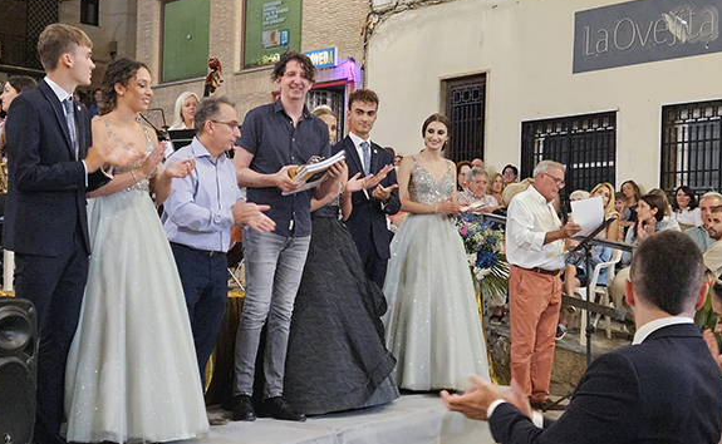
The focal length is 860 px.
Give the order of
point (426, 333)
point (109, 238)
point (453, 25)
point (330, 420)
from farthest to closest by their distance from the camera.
point (453, 25) > point (426, 333) > point (330, 420) > point (109, 238)

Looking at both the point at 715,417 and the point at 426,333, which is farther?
the point at 426,333

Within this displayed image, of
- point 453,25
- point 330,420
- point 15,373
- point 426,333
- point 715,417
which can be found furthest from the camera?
point 453,25

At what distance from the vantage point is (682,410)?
2039 mm

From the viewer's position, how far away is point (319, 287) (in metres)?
4.71

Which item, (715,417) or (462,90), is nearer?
(715,417)

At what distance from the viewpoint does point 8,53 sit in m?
24.6

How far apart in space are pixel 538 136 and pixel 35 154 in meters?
9.96

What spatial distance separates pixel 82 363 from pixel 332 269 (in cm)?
161

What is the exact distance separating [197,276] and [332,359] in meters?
0.98

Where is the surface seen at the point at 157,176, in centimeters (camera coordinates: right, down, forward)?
(-90, -20, 380)

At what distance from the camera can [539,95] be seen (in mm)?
12263

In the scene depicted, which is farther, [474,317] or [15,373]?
[474,317]

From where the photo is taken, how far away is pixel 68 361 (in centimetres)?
354

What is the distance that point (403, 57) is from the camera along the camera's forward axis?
1421cm

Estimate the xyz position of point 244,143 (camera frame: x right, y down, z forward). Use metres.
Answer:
(-0.61, -0.41, 4.48)

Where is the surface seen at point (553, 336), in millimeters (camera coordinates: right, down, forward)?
(1377, 824, 6163)

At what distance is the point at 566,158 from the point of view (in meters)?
12.2

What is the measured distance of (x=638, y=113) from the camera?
442 inches

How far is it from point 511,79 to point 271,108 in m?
8.62

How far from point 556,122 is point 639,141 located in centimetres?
132

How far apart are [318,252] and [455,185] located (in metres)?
1.36

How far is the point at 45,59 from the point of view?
341cm
